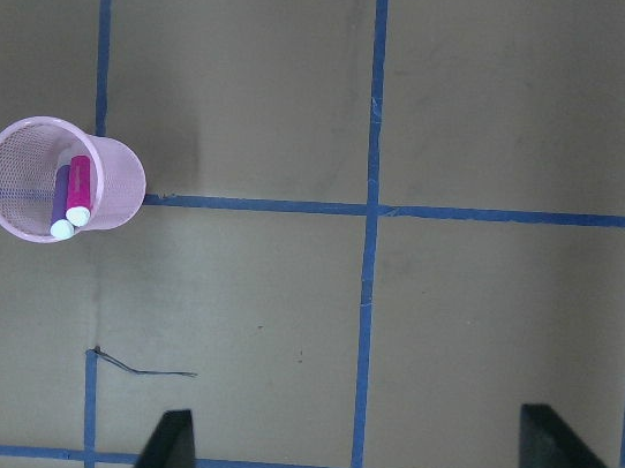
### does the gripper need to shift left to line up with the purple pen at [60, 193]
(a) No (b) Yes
b

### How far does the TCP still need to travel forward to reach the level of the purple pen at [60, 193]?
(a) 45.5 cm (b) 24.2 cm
b

